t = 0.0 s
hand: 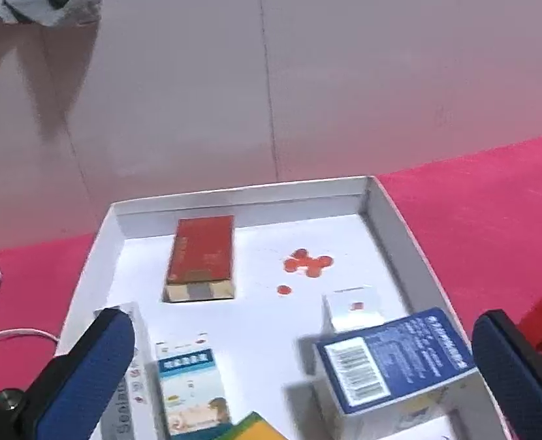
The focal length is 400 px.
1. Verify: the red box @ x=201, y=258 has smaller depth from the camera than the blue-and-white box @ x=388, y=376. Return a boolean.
false
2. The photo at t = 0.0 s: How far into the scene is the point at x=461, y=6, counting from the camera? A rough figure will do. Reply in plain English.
Looking through the camera, the point at x=461, y=6 is about 356 mm away.
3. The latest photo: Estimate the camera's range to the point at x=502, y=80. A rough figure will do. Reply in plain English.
In camera coordinates, the point at x=502, y=80 has a depth of 419 mm.
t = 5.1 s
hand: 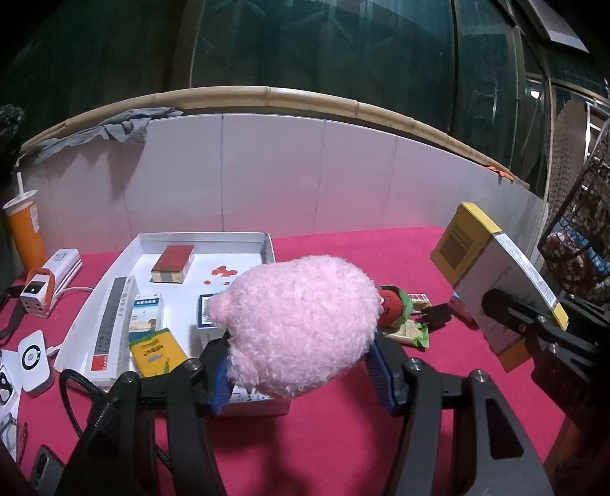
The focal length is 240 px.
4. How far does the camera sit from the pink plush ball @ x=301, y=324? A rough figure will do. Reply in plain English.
The distance between the lens and the pink plush ball @ x=301, y=324 is 82 mm.
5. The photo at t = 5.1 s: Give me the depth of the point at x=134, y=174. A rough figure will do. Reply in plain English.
Seen from the camera, the point at x=134, y=174 lies at a depth of 323 mm.
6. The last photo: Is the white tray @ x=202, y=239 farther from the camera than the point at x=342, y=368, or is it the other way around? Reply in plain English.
When the white tray @ x=202, y=239 and the point at x=342, y=368 are compared by camera distance, the farther is the white tray @ x=202, y=239.
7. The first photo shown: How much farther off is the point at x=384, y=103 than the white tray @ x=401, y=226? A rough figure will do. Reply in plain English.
The point at x=384, y=103 is farther from the camera than the white tray @ x=401, y=226 by 90 mm.
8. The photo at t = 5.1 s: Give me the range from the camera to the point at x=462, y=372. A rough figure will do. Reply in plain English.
From where the picture was taken, the point at x=462, y=372 is about 216 mm away.
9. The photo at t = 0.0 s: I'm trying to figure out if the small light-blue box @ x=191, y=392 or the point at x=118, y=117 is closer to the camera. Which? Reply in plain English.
Of the point at x=118, y=117 and the small light-blue box @ x=191, y=392, the one nearer the lens is the small light-blue box @ x=191, y=392.
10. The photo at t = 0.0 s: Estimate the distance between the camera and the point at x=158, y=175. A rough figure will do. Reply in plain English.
In camera coordinates, the point at x=158, y=175 has a depth of 384 mm.
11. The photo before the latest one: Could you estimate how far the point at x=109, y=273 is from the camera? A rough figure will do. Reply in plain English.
The distance between the lens and the point at x=109, y=273 is 332 mm.
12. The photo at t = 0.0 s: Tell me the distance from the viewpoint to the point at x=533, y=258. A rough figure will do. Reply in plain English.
The point at x=533, y=258 is at a depth of 307 mm.
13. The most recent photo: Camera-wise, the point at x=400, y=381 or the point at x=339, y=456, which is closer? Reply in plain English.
For the point at x=400, y=381 versus the point at x=339, y=456, closer to the camera is the point at x=400, y=381.
